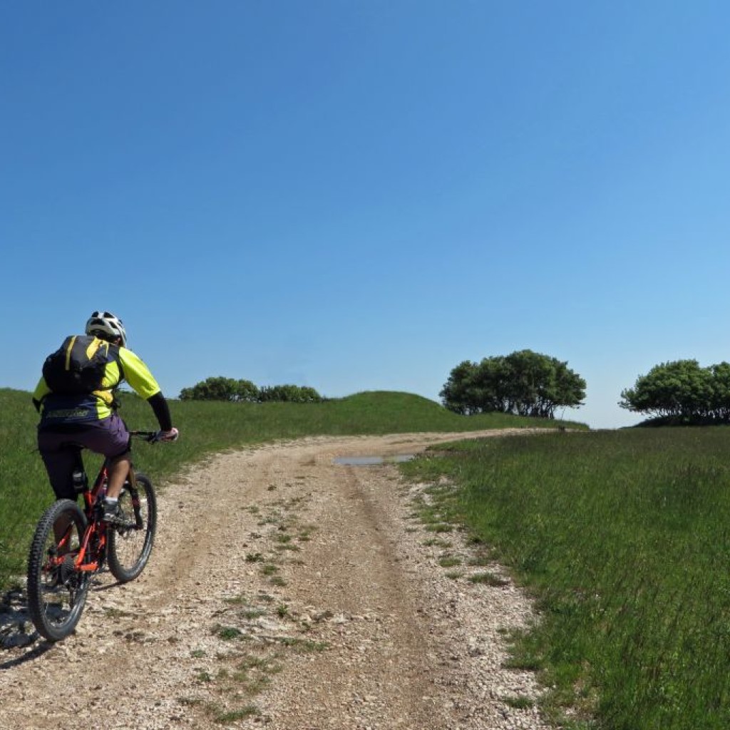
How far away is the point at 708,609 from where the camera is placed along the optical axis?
729cm

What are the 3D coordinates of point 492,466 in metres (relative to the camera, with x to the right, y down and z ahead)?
(3.91, 3.10, 17.31)

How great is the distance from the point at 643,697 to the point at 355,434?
29018mm

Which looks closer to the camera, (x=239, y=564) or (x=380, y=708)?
(x=380, y=708)

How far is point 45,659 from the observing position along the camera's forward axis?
17.2 feet

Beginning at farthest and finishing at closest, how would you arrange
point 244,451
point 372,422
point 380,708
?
point 372,422 > point 244,451 > point 380,708

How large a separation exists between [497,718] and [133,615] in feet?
13.5

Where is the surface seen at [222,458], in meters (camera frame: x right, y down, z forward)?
(-5.13, 3.36, 20.33)

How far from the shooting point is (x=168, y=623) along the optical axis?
20.4 feet

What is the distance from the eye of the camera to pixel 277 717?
14.7 ft

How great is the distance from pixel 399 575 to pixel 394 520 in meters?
3.56

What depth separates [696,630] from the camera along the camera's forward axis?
6527mm

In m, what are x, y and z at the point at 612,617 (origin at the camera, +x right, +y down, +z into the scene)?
(2.90, 2.97, 6.66)

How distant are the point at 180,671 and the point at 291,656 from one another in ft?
3.47

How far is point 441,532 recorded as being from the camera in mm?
10781

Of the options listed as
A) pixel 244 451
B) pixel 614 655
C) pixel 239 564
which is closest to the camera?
pixel 614 655

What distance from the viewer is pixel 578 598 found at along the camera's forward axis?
7324 mm

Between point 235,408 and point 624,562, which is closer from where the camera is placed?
point 624,562

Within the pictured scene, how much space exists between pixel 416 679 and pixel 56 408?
4.50m

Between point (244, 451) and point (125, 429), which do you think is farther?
point (244, 451)

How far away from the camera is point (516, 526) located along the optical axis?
10688mm

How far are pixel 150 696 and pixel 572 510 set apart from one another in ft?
31.7

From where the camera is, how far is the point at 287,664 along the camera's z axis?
17.7 feet
